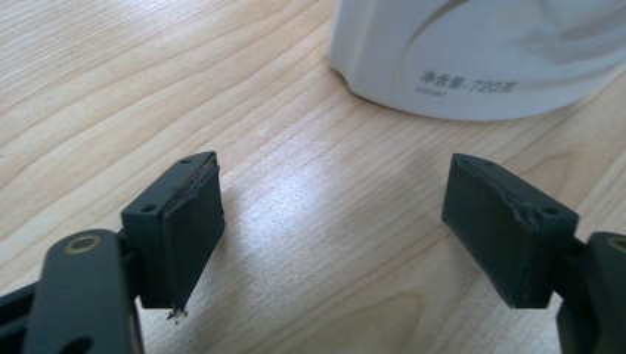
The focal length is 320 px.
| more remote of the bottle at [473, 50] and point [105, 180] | Point [105, 180]. |
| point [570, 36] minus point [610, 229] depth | -2.5 centimeters. |
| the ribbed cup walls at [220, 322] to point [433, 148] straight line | Ribbed cup walls not visible. |
